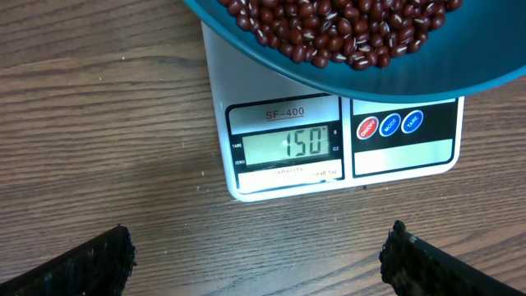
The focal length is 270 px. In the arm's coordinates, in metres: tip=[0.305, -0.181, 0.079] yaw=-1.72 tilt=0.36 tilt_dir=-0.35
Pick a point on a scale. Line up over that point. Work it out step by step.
Scale: at (311, 141)
Where the gripper would land: (253, 190)
Gap right in the picture ≈ 0.034 m
Gap up in the picture ≈ 0.031 m
Picture right, in the arm's axes = (cos(yaw), sin(yaw)) = (cos(-1.72), sin(-1.72)) = (-0.149, -0.989)
Picture up, in the arm's axes = (-sin(yaw), cos(yaw)) = (0.989, -0.149)
Move = gap right × picture right + gap up × picture up = 0.034 × (-0.149, -0.989) + 0.031 × (0.989, -0.149) = (0.026, -0.038) m
New position = tip + move = (0.305, -0.181) + (0.026, -0.038) = (0.331, -0.219) m
Distance to move = √(0.026² + (-0.038)²) = 0.046 m
Lined up already (within 0.02 m)? 0.046 ≥ 0.02, so no
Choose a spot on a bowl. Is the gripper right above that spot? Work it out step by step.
Bowl: at (470, 58)
Where the gripper would land: (253, 190)
Gap right in the picture ≈ 0.078 m
Gap up in the picture ≈ 0.067 m
Picture right, in the arm's axes = (cos(yaw), sin(yaw)) = (cos(-1.72), sin(-1.72)) = (-0.149, -0.989)
Picture up, in the arm's axes = (-sin(yaw), cos(yaw)) = (0.989, -0.149)
Move = gap right × picture right + gap up × picture up = 0.078 × (-0.149, -0.989) + 0.067 × (0.989, -0.149) = (0.055, -0.087) m
New position = tip + move = (0.305, -0.181) + (0.055, -0.087) = (0.360, -0.268) m
Distance to move = √(0.055² + (-0.087)²) = 0.103 m
Lined up (within 0.02 m)? 0.103 ≥ 0.02, so no
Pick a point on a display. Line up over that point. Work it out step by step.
Display: at (285, 145)
Where the gripper would land: (253, 190)
Gap right in the picture ≈ 0.019 m
Gap up in the picture ≈ 0.029 m
Picture right, in the arm's axes = (cos(yaw), sin(yaw)) = (cos(-1.72), sin(-1.72)) = (-0.149, -0.989)
Picture up, in the arm's axes = (-sin(yaw), cos(yaw)) = (0.989, -0.149)
Move = gap right × picture right + gap up × picture up = 0.019 × (-0.149, -0.989) + 0.029 × (0.989, -0.149) = (0.026, -0.023) m
New position = tip + move = (0.305, -0.181) + (0.026, -0.023) = (0.331, -0.204) m
Distance to move = √(0.026² + (-0.023)²) = 0.035 m
Lined up already (within 0.02 m)? 0.035 ≥ 0.02, so no
